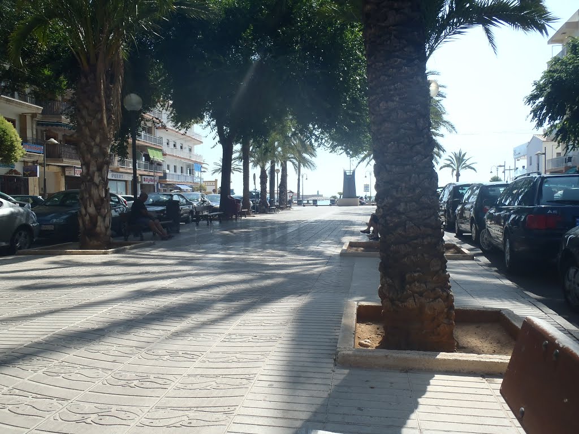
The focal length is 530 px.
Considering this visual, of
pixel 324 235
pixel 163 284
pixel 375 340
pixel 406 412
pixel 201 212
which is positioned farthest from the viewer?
pixel 201 212

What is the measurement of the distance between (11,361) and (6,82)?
21.0 m

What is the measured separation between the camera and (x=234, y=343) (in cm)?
452

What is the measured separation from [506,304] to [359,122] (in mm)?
16597

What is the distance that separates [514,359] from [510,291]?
5091 millimetres

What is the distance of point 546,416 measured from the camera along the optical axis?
1.91m

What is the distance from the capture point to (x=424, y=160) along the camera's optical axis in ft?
13.6

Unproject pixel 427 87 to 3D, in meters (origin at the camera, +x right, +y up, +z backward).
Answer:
(1.10, 1.04, -4.26)

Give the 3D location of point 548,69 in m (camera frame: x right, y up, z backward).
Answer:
(10.18, 5.78, -20.88)

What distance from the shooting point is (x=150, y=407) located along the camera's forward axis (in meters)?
3.21

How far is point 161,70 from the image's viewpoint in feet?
72.3

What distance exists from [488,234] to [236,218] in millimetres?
15342

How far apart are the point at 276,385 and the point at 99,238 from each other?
9.16 metres

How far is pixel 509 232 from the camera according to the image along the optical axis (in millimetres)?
8461

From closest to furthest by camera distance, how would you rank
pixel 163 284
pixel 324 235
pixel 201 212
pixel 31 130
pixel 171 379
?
pixel 171 379
pixel 163 284
pixel 324 235
pixel 201 212
pixel 31 130

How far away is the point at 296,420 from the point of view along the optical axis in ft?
9.91

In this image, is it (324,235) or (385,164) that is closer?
(385,164)

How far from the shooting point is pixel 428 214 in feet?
13.5

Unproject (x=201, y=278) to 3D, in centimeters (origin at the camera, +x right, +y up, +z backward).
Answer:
(-130, -91, -782)

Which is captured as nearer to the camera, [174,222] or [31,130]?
[174,222]

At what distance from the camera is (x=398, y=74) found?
4203 mm

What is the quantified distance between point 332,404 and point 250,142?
77.6 feet

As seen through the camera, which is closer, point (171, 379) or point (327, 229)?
point (171, 379)
